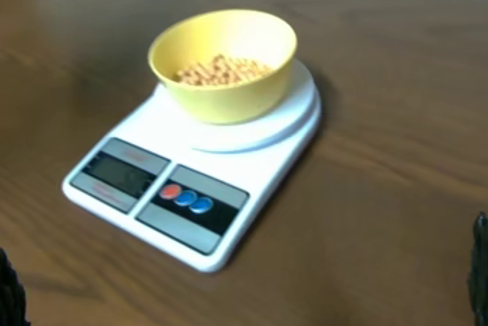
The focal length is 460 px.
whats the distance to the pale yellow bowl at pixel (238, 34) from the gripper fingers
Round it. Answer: 13 in
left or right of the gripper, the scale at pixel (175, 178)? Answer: left
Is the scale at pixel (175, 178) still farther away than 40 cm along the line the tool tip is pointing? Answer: no
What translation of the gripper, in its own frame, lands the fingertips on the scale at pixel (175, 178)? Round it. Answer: 2 in to the left, then 5 in down, then 9 in forward
